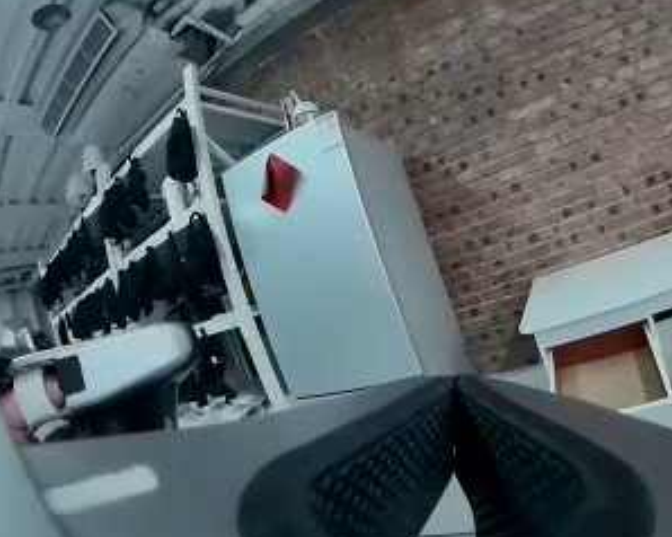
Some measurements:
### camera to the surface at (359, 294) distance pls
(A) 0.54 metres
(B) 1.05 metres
B

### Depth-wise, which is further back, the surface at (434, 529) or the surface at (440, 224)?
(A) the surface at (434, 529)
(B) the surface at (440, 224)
B

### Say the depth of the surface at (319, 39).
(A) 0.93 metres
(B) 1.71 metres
B

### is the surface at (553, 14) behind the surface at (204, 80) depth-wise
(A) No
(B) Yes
A

